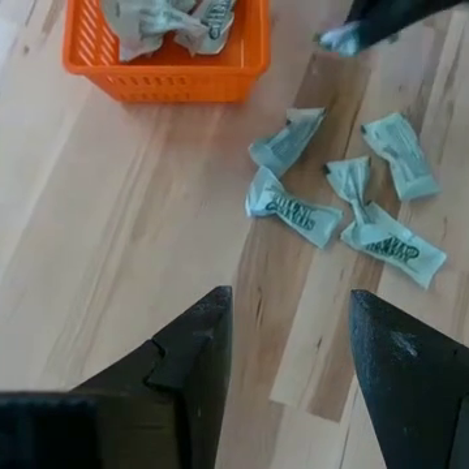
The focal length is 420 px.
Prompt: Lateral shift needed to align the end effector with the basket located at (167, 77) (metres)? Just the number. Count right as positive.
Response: -0.062

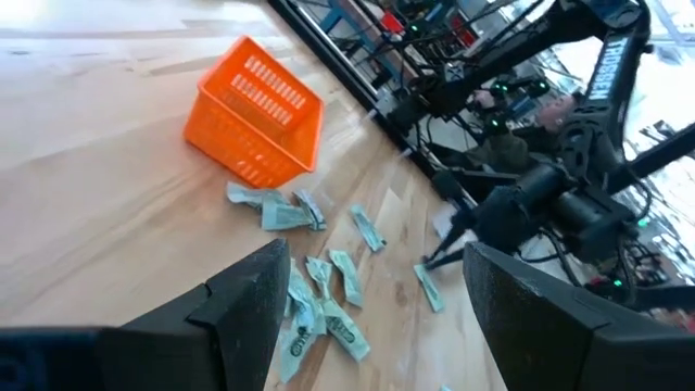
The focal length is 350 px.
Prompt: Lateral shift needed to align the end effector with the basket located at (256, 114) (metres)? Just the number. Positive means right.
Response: -0.119

